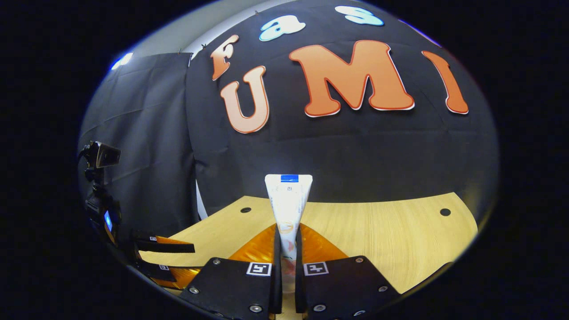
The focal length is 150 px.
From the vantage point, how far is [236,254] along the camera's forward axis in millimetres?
79

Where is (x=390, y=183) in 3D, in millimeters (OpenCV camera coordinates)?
(366, 76, 393)

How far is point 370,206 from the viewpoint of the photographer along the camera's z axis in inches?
17.45

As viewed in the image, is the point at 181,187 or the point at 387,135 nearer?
the point at 387,135

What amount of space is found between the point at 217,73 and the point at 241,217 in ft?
2.846

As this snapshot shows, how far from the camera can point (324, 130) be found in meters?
0.446

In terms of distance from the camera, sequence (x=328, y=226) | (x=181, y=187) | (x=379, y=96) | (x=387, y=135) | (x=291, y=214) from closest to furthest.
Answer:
1. (x=291, y=214)
2. (x=379, y=96)
3. (x=387, y=135)
4. (x=328, y=226)
5. (x=181, y=187)

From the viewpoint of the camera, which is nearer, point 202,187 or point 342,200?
point 342,200

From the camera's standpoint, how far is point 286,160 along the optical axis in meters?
0.574

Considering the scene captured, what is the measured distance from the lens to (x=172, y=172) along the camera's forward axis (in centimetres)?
70.3

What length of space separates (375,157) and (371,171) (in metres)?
0.059

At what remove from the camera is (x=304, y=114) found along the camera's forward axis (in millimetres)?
456

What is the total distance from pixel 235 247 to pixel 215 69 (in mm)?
979

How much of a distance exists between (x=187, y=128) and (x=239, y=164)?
17.78 inches

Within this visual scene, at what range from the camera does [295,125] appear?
0.490 m

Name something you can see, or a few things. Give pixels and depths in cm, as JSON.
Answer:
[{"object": "toothpaste", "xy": [287, 200], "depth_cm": 12.2}]

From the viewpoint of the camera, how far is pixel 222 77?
565mm

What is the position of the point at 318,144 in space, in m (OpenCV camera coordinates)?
(0.113, -0.076, 0.479)
